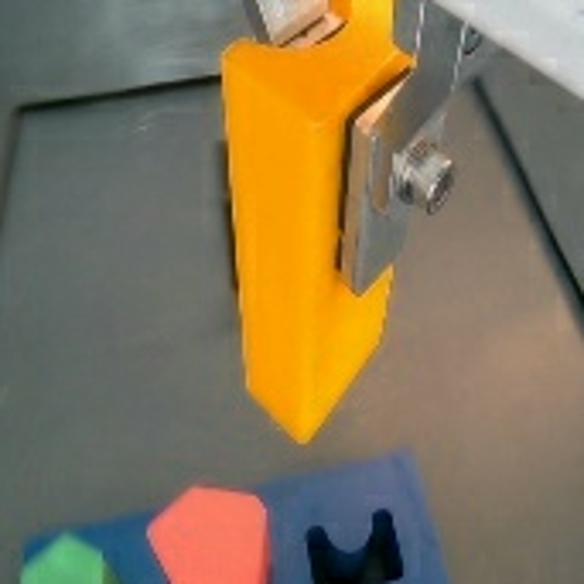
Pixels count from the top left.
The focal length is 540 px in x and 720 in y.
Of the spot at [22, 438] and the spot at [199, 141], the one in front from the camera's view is the spot at [22, 438].
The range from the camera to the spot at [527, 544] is 13.5 inches.
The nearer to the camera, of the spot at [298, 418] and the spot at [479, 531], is the spot at [298, 418].
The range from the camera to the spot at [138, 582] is 11.2 inches.
